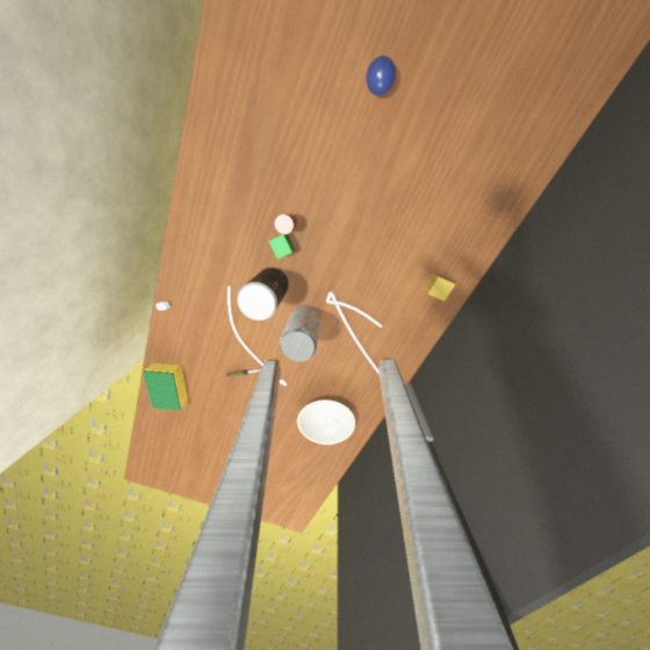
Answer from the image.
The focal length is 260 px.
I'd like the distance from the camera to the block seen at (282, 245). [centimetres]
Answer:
Estimated at 47.1 centimetres.
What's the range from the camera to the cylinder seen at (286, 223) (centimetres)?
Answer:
Its depth is about 44.2 centimetres.
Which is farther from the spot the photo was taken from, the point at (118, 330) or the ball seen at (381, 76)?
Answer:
My answer is the point at (118, 330).
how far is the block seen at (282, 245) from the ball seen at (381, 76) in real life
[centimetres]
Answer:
I get 27.7 centimetres.
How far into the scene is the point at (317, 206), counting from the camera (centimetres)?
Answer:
About 47.8 centimetres from the camera.
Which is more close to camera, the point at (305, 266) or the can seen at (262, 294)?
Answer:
Pretty sure it's the can seen at (262, 294).
